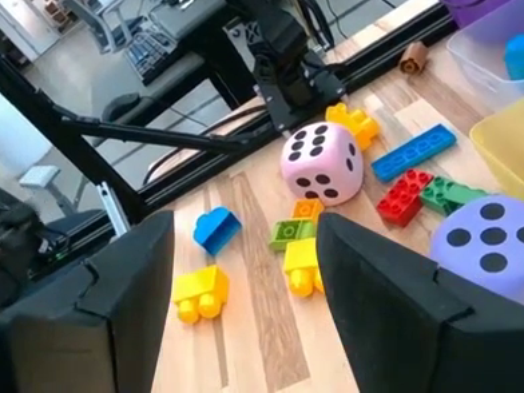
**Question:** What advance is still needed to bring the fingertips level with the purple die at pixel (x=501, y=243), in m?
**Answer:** 0.177 metres

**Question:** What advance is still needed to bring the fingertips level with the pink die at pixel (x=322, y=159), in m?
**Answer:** 0.380 metres

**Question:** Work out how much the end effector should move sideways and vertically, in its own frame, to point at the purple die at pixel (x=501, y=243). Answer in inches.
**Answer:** 8.0 inches right, 4.6 inches down

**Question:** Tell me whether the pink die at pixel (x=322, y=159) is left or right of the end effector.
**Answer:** right

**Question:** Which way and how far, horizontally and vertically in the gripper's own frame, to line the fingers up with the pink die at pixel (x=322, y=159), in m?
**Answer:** 0.123 metres right, 0.129 metres down

